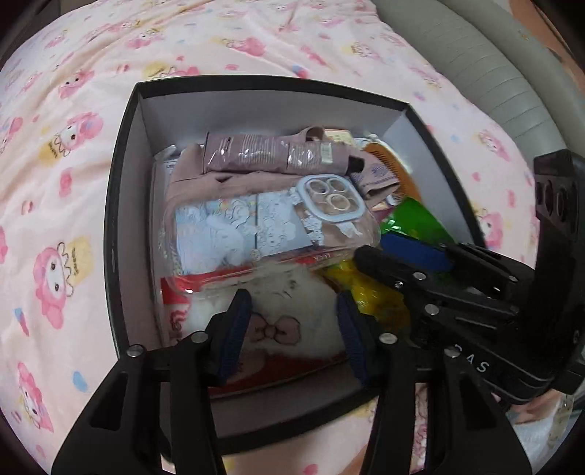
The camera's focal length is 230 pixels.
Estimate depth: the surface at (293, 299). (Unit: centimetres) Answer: 14.9
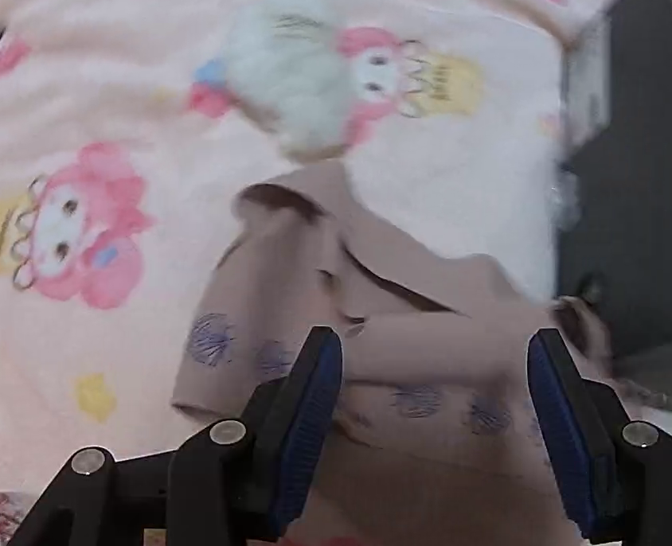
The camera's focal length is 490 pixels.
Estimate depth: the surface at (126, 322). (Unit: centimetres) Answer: 17.5
